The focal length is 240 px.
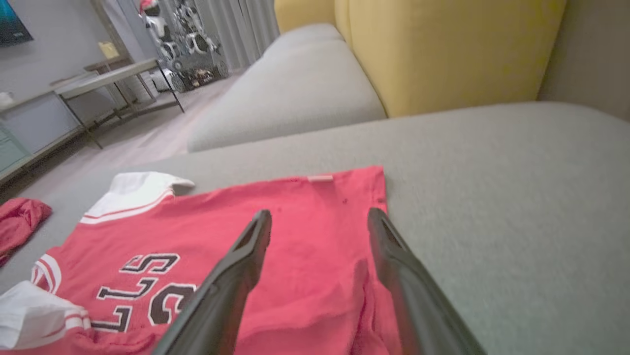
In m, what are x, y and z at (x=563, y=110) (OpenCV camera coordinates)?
(0.385, -0.136, 0.360)

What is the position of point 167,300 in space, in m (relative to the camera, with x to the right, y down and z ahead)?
(-0.136, 0.094, 0.219)

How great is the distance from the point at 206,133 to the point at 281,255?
0.56 m

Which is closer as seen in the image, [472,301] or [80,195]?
[472,301]

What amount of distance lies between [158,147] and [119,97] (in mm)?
1412

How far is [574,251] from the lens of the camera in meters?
0.18

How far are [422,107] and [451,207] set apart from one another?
14.99 inches

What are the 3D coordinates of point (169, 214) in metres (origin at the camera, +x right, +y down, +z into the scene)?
(-0.189, 0.022, 0.311)

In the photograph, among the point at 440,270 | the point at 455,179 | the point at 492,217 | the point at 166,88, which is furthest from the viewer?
the point at 166,88

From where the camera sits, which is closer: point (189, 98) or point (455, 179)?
point (455, 179)

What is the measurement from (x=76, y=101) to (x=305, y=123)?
2.52 metres

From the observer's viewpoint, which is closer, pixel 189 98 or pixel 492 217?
pixel 492 217

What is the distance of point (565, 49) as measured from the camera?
43.9 cm

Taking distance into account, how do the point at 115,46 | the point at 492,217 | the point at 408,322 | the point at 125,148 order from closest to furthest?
1. the point at 408,322
2. the point at 492,217
3. the point at 125,148
4. the point at 115,46

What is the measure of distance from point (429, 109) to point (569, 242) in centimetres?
41.9

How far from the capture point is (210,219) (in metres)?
0.28

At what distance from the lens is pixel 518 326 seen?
156mm

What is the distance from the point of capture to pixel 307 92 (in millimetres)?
676

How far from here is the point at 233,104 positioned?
736mm

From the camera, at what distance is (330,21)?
2.34 metres

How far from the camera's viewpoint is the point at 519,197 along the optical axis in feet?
0.76

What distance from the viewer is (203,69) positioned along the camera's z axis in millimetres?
2961

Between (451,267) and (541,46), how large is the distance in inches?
21.22
